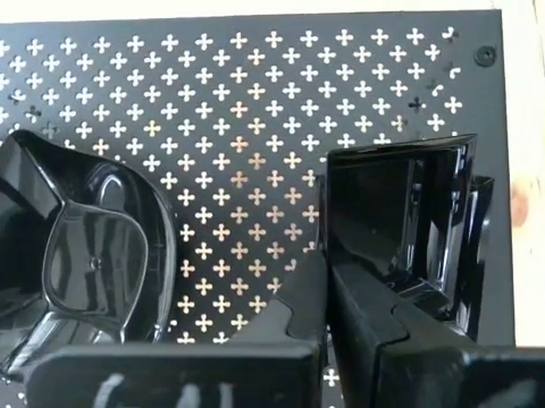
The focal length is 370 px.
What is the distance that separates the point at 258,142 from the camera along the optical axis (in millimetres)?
168

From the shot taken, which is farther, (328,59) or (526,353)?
(328,59)

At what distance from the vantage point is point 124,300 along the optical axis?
0.158 metres

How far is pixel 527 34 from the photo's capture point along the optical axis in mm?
295

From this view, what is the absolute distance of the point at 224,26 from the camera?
0.565 feet

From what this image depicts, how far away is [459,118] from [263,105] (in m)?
0.088

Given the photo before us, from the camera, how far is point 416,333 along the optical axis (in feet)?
0.195

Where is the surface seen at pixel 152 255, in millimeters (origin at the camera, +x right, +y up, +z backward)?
(-49, -21, -155)

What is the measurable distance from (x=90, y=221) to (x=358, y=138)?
121 millimetres

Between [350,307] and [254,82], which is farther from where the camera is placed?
[254,82]

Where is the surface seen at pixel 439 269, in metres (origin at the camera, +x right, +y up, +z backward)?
(0.059, -0.023, -0.125)

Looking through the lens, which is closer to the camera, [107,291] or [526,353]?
[526,353]

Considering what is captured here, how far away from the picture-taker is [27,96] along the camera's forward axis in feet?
0.590

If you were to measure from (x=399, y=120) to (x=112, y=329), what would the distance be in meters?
0.152

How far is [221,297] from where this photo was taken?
0.546ft

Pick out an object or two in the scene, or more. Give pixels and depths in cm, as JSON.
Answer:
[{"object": "glossy black square plate", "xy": [403, 221], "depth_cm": 13.0}, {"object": "dark perforated metal tray", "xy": [239, 102], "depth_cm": 17.0}]

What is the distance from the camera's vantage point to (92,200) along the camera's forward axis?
0.524ft

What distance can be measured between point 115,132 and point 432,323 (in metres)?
0.160
